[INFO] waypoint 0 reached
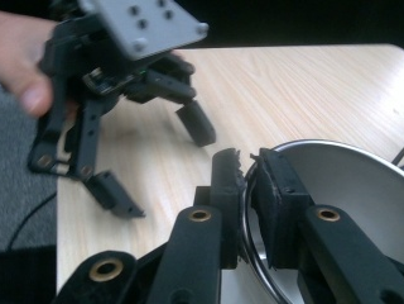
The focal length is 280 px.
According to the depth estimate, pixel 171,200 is 8.4 inches from the camera.
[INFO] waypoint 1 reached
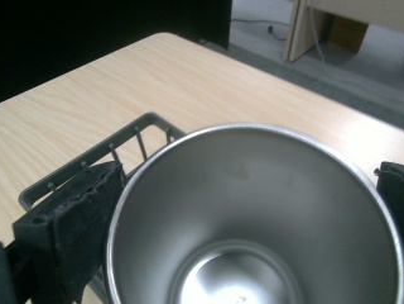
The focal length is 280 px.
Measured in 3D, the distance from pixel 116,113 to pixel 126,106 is 0.7 inches.
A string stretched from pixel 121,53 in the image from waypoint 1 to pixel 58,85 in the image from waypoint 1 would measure 4.4 inches.
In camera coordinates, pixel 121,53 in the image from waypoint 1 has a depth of 17.8 inches.
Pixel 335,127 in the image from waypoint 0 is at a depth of 11.9 inches.
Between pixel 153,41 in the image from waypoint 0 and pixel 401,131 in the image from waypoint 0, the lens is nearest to pixel 153,41 in the image from waypoint 0.
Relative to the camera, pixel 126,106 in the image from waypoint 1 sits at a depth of 14.2 inches.
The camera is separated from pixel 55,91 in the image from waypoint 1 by 15.2 inches.
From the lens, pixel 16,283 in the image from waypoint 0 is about 12.1 inches away.
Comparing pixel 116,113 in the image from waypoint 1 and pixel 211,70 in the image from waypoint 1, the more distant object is pixel 211,70 in the image from waypoint 1.
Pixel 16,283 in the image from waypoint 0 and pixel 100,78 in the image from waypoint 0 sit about 10.5 inches from each other.
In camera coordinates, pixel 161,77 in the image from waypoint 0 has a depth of 8.5 inches.
